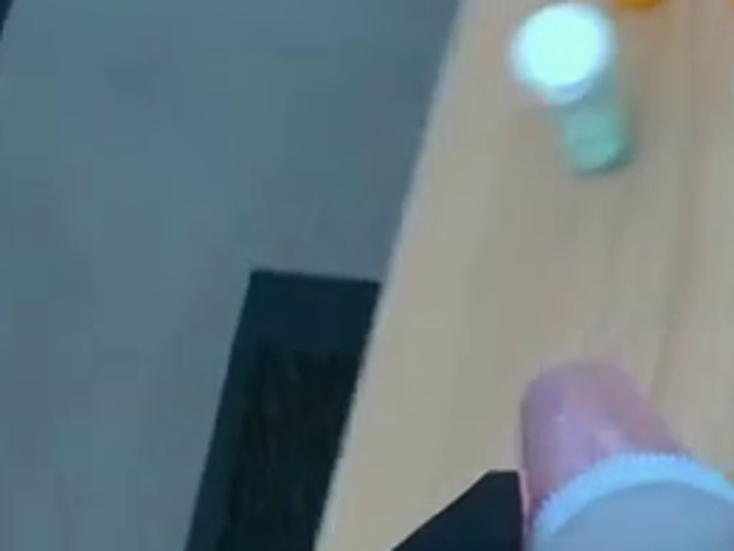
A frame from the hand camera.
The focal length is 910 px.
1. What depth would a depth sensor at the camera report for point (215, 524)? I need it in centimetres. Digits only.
78.5
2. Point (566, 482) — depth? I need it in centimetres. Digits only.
9.3
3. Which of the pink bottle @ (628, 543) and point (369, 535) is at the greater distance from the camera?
point (369, 535)
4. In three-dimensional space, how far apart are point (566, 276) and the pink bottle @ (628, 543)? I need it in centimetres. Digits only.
20.9
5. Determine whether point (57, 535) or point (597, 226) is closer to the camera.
point (597, 226)
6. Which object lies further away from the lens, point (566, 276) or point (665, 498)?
point (566, 276)
